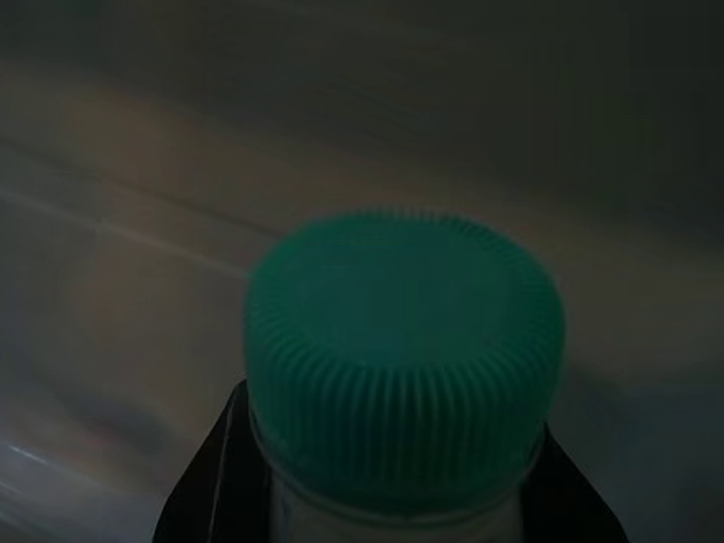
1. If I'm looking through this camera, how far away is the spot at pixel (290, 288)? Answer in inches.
2.8 in
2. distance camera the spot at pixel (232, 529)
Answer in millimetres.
65 mm
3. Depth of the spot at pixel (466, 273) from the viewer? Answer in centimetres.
7.0 cm
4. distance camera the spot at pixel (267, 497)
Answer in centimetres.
6.8 cm
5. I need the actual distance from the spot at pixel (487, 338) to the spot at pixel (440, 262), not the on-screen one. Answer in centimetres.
0.9 cm
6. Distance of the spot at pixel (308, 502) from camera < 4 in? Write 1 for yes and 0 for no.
1
